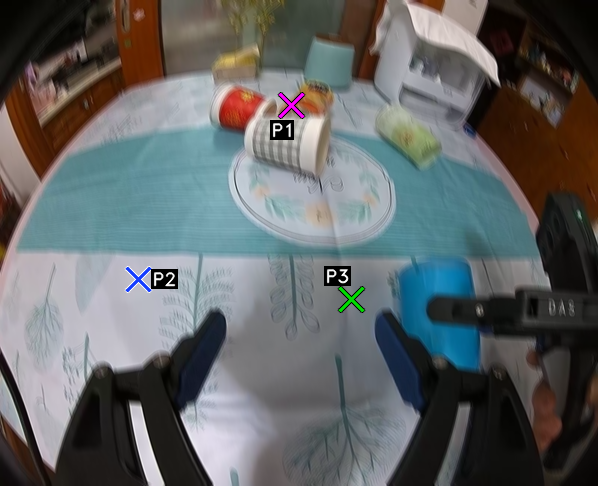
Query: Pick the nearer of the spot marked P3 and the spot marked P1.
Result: spot marked P3
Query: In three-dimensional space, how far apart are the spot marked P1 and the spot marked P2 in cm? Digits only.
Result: 25.7
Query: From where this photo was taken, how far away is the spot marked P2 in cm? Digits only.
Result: 17.1
